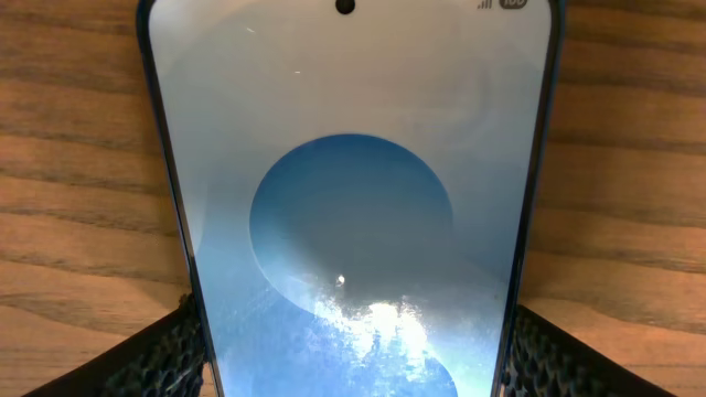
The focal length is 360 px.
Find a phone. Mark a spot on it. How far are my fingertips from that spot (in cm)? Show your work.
Where the fingertips would meet: pixel (351, 325), depth ≈ 9.5 cm
Phone: pixel (351, 110), depth ≈ 6.3 cm
Forward = object depth − fingertip depth = 6.3 − 9.5 = -3.2 cm
Right of the fingertips ≈ 0.0 cm
Down from the fingertips ≈ -4.9 cm
Total distance = √(forward² + right² + down²) = √((-3.2)² + 0.0² + (-4.9)²) = 5.9 cm
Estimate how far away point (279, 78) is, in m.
0.062
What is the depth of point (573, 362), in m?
0.069
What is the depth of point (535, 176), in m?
0.069
